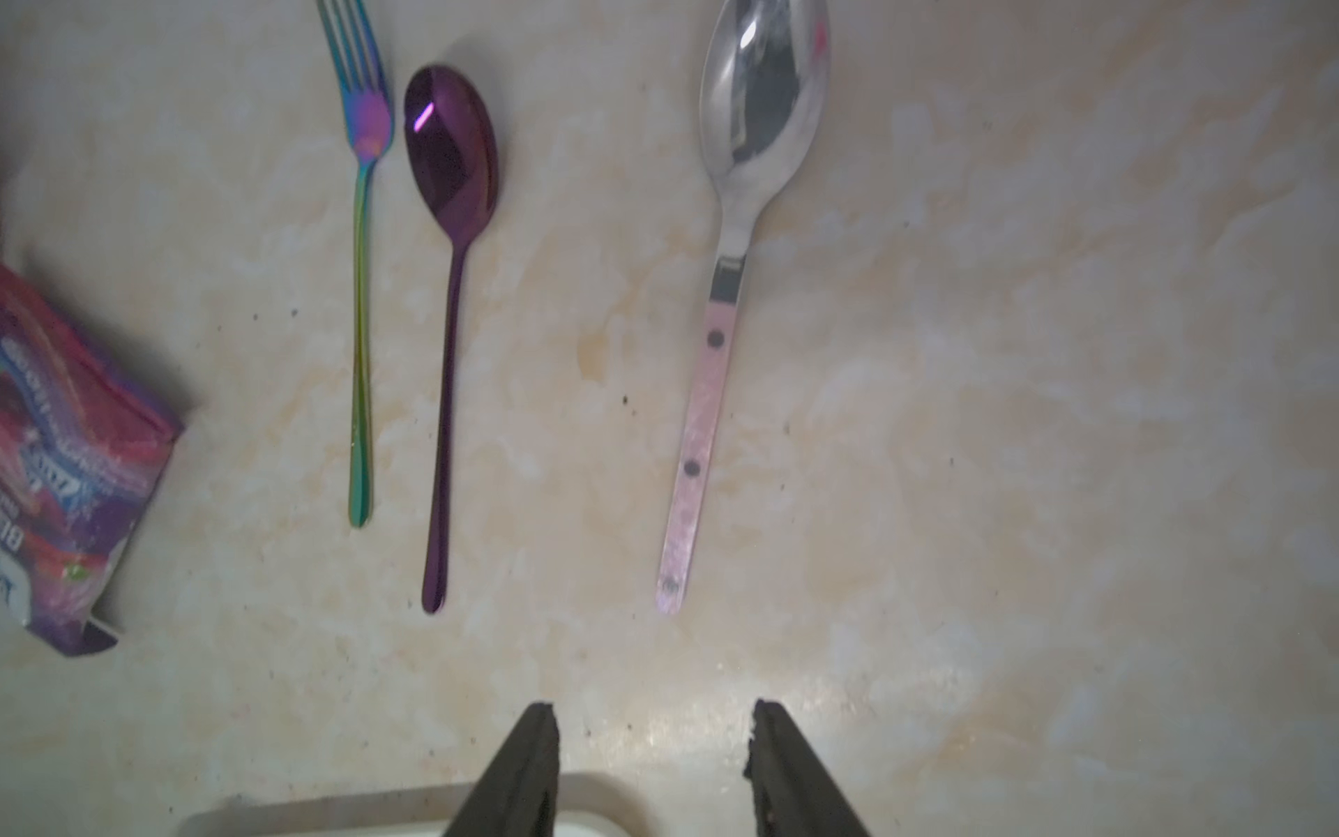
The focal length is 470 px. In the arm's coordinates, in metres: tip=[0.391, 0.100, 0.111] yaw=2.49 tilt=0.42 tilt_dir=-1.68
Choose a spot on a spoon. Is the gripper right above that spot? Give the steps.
Spoon: pixel (764, 74)
Spot straight below the gripper: (731, 538)
Error right in the picture ≈ 0.010 m
Error up in the picture ≈ 0.153 m
Picture right, in the arm's axes = (cos(yaw), sin(yaw)) = (cos(2.49), sin(2.49)) = (-0.795, 0.606)
Picture up, in the arm's axes = (-sin(yaw), cos(yaw)) = (-0.606, -0.795)
Move = error right × picture right + error up × picture up = 0.010 × (-0.795, 0.606) + 0.153 × (-0.606, -0.795) = (-0.101, -0.116) m
New position = tip + move = (0.391, 0.100) + (-0.101, -0.116) = (0.290, -0.016) m
Length of the move = √((-0.101)² + (-0.116)²) = 0.154 m
Lined up (within 0.02 m)? 0.154 ≥ 0.02, so no
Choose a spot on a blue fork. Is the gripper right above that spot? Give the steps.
Blue fork: pixel (360, 74)
Spot straight below the gripper: (731, 538)
Error right in the picture ≈ -0.157 m
Error up in the picture ≈ 0.177 m
Picture right, in the arm's axes = (cos(yaw), sin(yaw)) = (cos(2.49), sin(2.49)) = (-0.795, 0.606)
Picture up, in the arm's axes = (-sin(yaw), cos(yaw)) = (-0.606, -0.795)
Move = error right × picture right + error up × picture up = -0.157 × (-0.795, 0.606) + 0.177 × (-0.606, -0.795) = (0.018, -0.236) m
New position = tip + move = (0.391, 0.100) + (0.018, -0.236) = (0.409, -0.136) m
Length of the move = √(0.018² + (-0.236)²) = 0.237 m
Lined up (within 0.02 m)? 0.237 ≥ 0.02, so no
